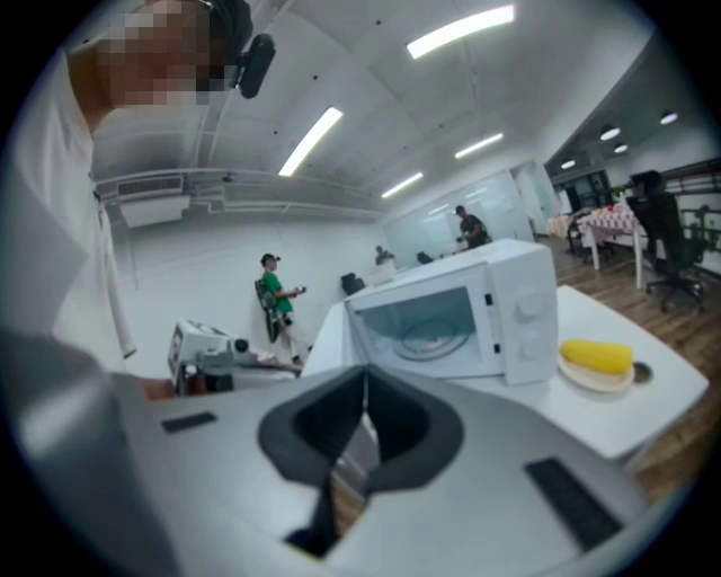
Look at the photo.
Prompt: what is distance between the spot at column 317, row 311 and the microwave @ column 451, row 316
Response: That's roughly 3.15 m.

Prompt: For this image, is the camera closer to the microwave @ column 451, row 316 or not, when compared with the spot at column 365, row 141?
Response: Yes

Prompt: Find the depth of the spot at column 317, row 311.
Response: Roughly 3.38 m.

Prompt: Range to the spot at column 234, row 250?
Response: About 2.49 m.

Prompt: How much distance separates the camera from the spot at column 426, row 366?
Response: Approximately 0.38 m.

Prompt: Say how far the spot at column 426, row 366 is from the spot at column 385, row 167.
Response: My estimate is 5.29 m.

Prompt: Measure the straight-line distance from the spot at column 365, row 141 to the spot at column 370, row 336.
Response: I get 4.26 m.

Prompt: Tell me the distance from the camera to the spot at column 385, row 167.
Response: It's roughly 4.29 m from the lens.

